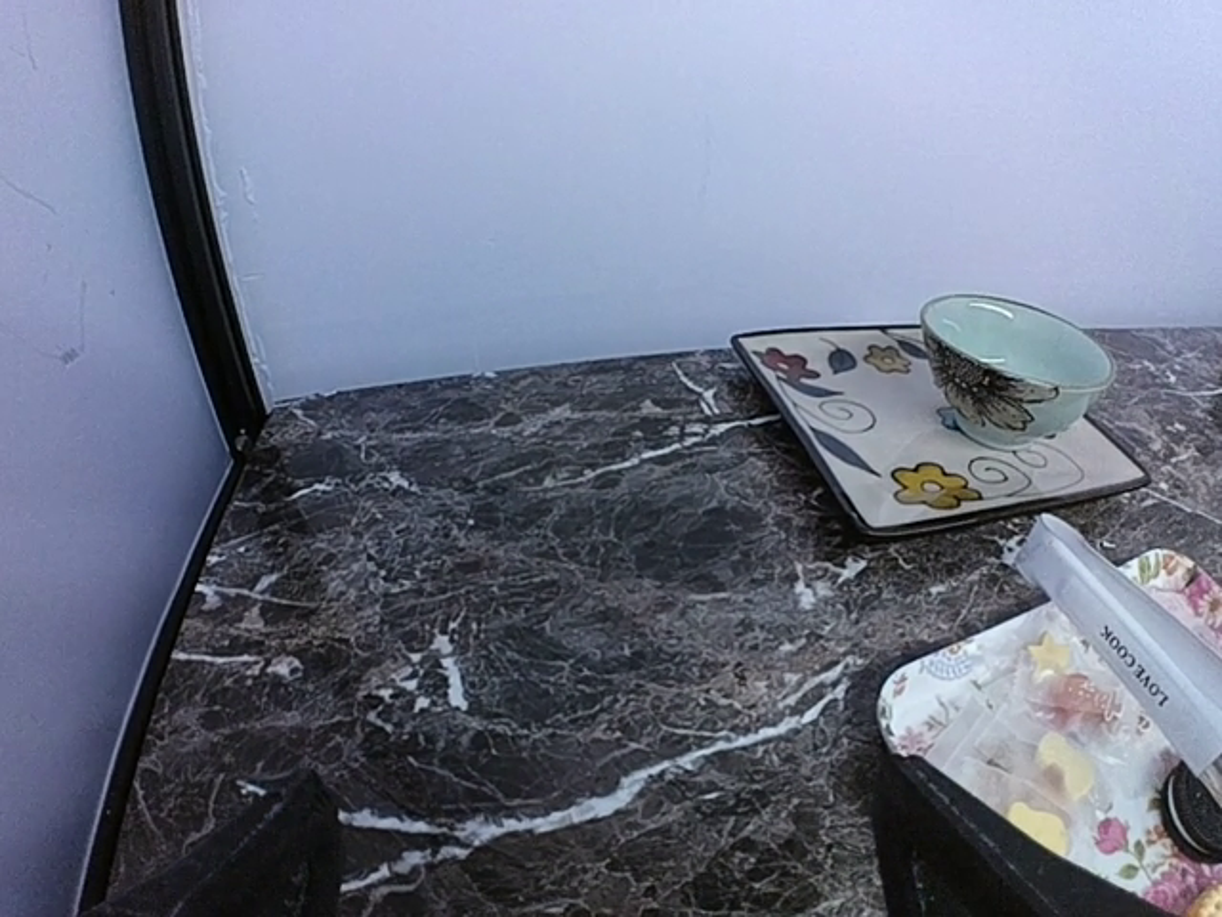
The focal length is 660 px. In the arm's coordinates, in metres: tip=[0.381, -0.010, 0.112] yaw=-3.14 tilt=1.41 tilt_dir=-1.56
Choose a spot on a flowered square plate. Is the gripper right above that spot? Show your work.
Flowered square plate: at (898, 459)
Spot straight below the gripper: below the image
Error right in the image ≈ 0.155 m
Error up in the image ≈ 0.226 m
Image right, in the arm's axes = (cos(yaw), sin(yaw)) = (cos(-3.14), sin(-3.14)) = (-1.000, -0.002)
Image up, in the arm's axes = (-sin(yaw), cos(yaw)) = (0.002, -1.000)
Move = error right × image right + error up × image up = 0.155 × (-1.000, -0.002) + 0.226 × (0.002, -1.000) = (-0.155, -0.226) m
Goal = tip + move = (0.381, -0.010) + (-0.155, -0.226) = (0.226, -0.236) m
Distance to move = √((-0.155)² + (-0.226)²) = 0.274 m
Lined up (within 0.02 m)? 0.274 ≥ 0.02, so no
